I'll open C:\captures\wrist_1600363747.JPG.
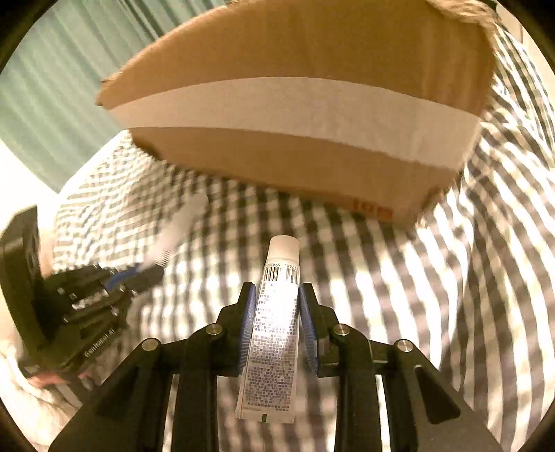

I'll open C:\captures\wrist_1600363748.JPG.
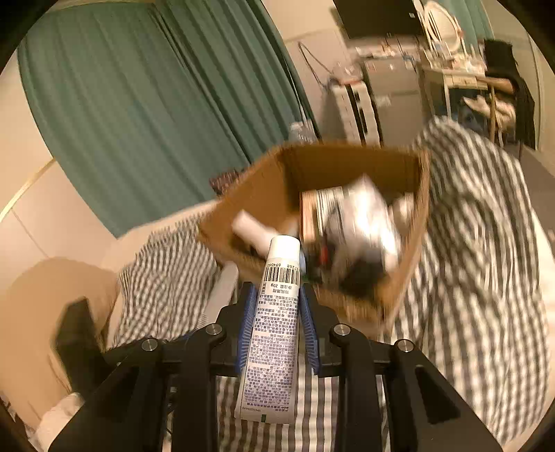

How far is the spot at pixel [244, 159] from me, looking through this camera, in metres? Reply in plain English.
Close to 2.235 m.
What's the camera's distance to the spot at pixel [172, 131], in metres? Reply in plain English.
The depth is 1.360 m.
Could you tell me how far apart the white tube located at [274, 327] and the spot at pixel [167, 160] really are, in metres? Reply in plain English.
Approximately 1.552 m.
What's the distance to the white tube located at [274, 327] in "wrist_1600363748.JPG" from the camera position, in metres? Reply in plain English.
Depth: 0.102 m.
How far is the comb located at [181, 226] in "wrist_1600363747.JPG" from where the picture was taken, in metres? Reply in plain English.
About 0.227 m from the camera.
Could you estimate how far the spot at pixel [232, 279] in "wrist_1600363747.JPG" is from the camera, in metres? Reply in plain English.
Roughly 0.175 m.
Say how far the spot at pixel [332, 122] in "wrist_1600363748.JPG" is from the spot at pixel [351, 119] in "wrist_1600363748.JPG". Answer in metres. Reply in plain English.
I'd say 0.450 m.
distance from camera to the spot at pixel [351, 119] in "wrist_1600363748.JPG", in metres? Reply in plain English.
Looks like 1.386 m.
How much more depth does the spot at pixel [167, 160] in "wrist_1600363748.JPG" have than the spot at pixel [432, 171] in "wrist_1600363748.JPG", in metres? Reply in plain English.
Close to 1.044 m.
